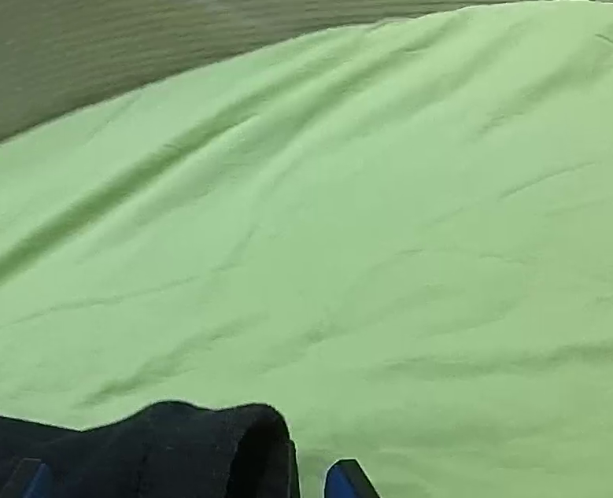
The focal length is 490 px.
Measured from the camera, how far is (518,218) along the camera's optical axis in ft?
1.092

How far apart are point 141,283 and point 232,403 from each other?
0.122m

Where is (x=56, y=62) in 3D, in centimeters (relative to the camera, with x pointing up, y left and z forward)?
(20.6, 24.2, 43.0)

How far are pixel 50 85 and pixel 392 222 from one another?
0.374 m

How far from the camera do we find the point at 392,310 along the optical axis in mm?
296

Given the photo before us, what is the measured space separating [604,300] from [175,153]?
355 mm

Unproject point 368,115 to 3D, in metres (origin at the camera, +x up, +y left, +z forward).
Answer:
(0.119, -0.059, 0.420)

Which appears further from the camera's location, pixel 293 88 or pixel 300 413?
pixel 293 88

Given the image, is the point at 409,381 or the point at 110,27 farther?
the point at 110,27

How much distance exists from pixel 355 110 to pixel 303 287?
19.3 centimetres

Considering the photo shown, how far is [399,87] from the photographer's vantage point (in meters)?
0.438

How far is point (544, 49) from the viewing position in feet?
1.429

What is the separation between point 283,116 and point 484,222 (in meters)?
0.197

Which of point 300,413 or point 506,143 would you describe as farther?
point 506,143

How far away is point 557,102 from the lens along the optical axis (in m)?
0.403

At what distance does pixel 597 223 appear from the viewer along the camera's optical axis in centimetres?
32.1

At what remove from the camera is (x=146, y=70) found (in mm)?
461

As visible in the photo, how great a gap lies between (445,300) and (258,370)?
0.124 meters

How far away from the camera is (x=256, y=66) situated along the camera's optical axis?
1.541 feet

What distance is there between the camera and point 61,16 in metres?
0.400

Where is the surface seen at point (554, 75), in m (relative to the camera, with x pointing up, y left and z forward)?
(0.183, -0.258, 0.425)
